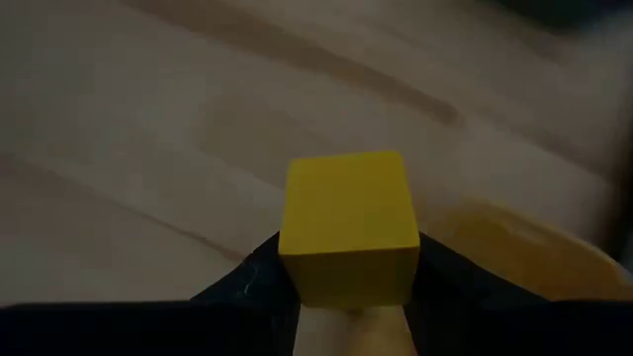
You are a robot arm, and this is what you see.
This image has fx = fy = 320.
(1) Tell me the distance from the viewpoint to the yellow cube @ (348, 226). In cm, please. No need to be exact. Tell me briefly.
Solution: Looks like 8 centimeters.
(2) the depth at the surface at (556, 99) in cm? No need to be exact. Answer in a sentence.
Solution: The surface at (556, 99) sits about 21 centimeters away.
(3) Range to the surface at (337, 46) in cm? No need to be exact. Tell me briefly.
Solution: About 21 centimeters from the camera.
